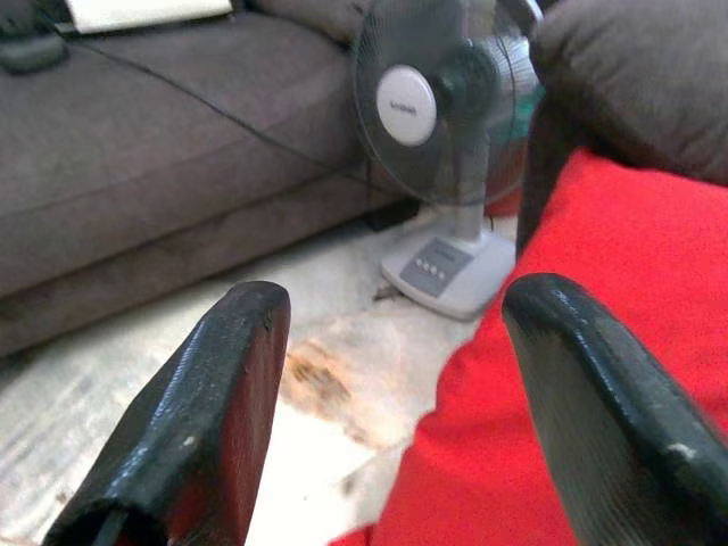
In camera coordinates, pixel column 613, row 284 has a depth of 343 mm.
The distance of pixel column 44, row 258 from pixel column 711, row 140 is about 810 mm.
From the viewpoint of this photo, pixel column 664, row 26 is 344 mm away.
